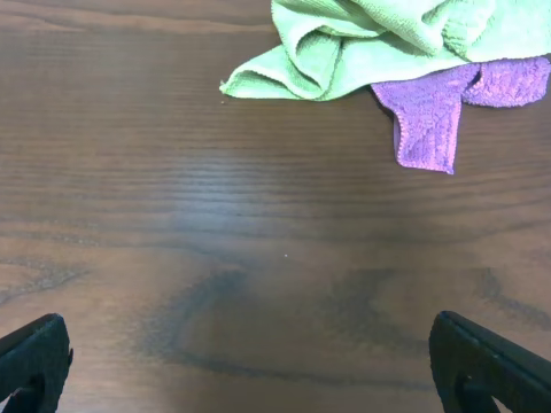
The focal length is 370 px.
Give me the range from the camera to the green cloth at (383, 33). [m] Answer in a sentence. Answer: The distance from the camera to the green cloth at (383, 33) is 0.25 m.
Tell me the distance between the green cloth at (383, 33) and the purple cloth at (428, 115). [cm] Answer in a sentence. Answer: In the real scene, the green cloth at (383, 33) and the purple cloth at (428, 115) are separated by 7 cm, point to point.
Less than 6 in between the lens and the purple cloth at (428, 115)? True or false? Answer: false
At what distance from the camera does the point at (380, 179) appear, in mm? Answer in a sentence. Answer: The point at (380, 179) has a depth from the camera of 231 mm.
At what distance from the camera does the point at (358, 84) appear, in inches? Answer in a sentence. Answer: The estimated depth of the point at (358, 84) from the camera is 10 in.
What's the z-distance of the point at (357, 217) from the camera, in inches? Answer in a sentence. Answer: The point at (357, 217) has a depth from the camera of 8 in.
